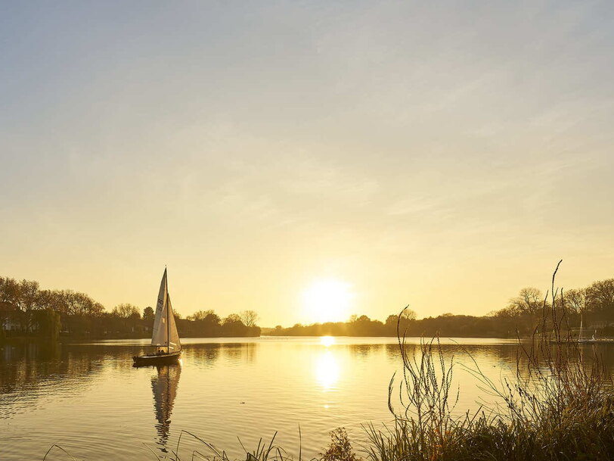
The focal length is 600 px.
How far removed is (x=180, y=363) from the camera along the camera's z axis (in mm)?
62172

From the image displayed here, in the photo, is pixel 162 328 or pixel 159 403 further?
pixel 162 328

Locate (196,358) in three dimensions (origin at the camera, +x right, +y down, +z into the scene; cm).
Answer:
(-1366, 1570, 7334)

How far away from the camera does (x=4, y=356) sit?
68.8 m

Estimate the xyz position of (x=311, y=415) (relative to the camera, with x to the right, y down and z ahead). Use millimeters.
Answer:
(193, 8943, 29286)

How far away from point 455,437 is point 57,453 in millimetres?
16314

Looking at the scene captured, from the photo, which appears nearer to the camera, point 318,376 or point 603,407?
point 603,407

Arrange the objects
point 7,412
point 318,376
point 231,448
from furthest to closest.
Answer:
point 318,376
point 7,412
point 231,448

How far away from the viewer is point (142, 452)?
823 inches

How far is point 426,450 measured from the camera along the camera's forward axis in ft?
29.0

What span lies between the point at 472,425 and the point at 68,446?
16326 millimetres

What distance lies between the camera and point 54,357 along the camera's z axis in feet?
225

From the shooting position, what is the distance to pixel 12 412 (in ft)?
93.1

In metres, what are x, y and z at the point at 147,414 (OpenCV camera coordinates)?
(-7.91, 9.07, 29.38)

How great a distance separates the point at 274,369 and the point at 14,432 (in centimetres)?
3792

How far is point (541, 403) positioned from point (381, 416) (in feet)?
60.6

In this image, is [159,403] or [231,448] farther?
[159,403]

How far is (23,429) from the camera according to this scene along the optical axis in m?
24.3

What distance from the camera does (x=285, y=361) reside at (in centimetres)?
7307

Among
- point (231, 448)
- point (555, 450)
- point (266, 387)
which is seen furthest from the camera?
point (266, 387)

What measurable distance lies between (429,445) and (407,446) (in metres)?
0.33

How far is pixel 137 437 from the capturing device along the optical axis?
23450 mm

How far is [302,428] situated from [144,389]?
57.6 feet
